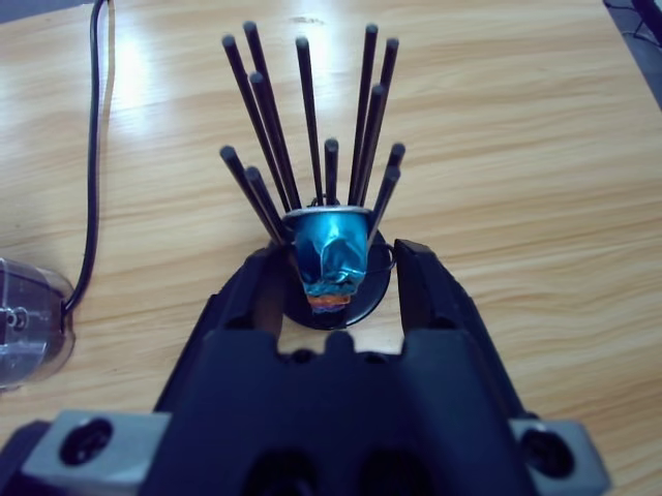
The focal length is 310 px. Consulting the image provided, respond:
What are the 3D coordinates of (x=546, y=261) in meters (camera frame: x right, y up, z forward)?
(0.189, 0.000, 0.280)

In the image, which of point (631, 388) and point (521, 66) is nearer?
point (631, 388)

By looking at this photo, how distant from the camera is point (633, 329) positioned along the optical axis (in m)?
0.267

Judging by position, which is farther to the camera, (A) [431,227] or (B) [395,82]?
(B) [395,82]

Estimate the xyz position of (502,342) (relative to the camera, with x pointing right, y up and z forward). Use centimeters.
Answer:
(13.9, -6.9, 26.2)

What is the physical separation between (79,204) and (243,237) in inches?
6.16

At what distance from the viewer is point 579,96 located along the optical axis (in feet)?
1.062

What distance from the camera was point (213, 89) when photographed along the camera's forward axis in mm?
312

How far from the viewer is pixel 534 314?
26.8cm

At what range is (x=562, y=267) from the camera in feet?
0.914

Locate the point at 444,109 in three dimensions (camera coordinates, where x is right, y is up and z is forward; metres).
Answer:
(0.108, 0.157, 0.315)

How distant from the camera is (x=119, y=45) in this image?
12.69 inches

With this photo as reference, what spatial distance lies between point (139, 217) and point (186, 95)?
13.5 centimetres

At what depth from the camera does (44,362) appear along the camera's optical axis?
0.228 meters

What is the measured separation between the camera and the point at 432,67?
327 mm

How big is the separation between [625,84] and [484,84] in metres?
0.167

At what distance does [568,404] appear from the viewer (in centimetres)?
25.2

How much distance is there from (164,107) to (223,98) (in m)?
0.059

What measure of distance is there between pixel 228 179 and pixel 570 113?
0.358 meters

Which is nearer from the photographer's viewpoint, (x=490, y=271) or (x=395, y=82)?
(x=490, y=271)

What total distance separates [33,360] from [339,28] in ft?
1.360
